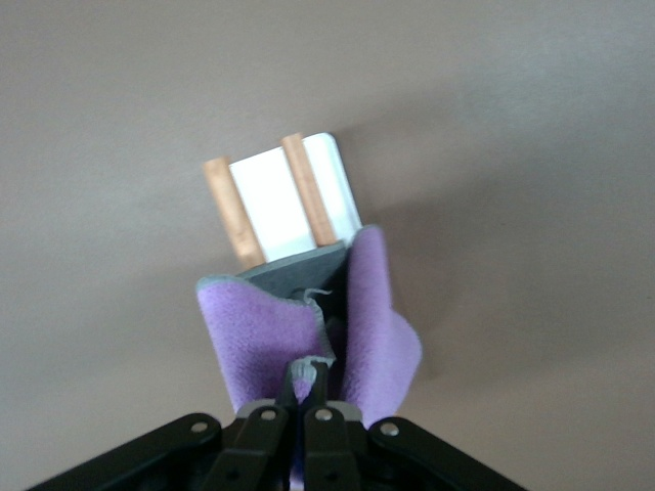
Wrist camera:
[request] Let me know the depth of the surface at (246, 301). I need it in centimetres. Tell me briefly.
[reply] Estimated at 22.6 cm.
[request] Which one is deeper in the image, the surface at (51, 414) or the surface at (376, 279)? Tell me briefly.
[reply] Looks like the surface at (51, 414).
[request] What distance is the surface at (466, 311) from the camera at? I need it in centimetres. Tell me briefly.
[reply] 37.0 cm from the camera.
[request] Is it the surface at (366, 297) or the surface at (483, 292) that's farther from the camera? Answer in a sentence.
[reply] The surface at (483, 292) sits farther back.
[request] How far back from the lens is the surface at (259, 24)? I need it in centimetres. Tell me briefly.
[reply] Roughly 31.1 cm.
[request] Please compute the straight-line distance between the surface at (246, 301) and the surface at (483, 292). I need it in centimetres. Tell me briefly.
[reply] Somewhere around 23.6 cm.
